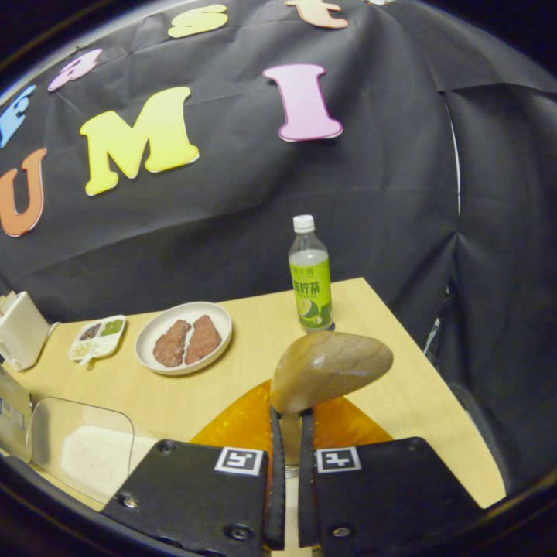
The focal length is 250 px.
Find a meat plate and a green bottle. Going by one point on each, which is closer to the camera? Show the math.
Meat plate: pixel (187, 312), depth ≈ 50.9 cm
Green bottle: pixel (307, 252), depth ≈ 35.1 cm
Depths: 35.1 < 50.9
Closer to the camera: green bottle
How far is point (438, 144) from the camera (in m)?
0.522
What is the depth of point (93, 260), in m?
0.587
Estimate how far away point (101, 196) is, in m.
0.520
